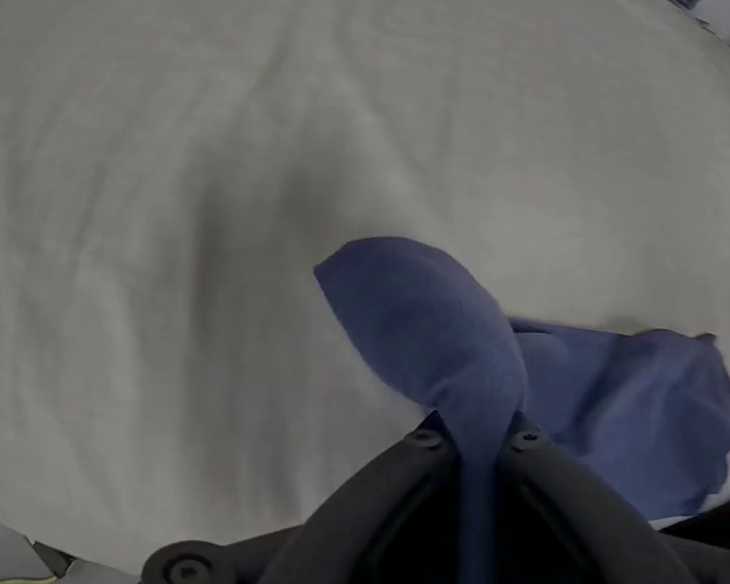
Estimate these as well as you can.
The surface at <637, 98> or the surface at <182, 409>, which one's closer?
the surface at <182, 409>
Which of the surface at <607, 506> and the surface at <198, 163> is at the greater distance from the camera?
the surface at <198, 163>
Say the depth of the surface at <643, 253>. Use millimetres.
323 millimetres
